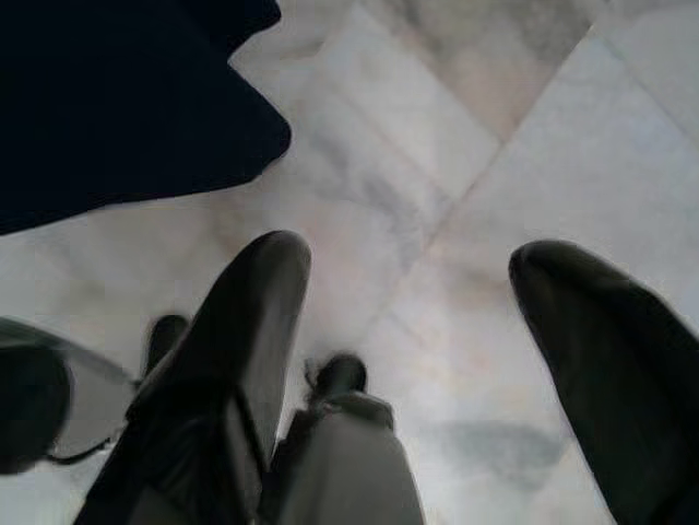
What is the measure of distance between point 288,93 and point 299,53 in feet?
0.203

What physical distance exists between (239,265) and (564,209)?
61.5 centimetres

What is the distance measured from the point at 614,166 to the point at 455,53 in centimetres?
27.4

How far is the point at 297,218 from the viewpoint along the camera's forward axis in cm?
61.8

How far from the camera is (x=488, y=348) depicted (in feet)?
1.980

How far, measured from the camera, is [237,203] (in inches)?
24.40

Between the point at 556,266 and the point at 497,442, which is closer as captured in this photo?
the point at 556,266

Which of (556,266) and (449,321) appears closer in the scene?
(556,266)

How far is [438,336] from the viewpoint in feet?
1.985

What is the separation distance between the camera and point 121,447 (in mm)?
65

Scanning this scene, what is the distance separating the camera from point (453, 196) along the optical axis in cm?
61.5

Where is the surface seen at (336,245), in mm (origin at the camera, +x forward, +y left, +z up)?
(615, 22, 14)

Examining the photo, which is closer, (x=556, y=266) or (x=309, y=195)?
(x=556, y=266)

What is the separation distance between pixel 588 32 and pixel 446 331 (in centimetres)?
47.0

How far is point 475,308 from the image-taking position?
606mm

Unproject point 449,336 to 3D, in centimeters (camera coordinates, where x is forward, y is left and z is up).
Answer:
(60.5, -13.3, -11.1)

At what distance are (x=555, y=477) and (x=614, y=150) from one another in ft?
1.508

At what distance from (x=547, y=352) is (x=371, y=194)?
0.542 meters

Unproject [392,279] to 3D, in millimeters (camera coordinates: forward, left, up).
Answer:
(611, -55, -33)

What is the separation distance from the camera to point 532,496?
0.595 m

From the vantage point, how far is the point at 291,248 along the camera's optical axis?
96 millimetres
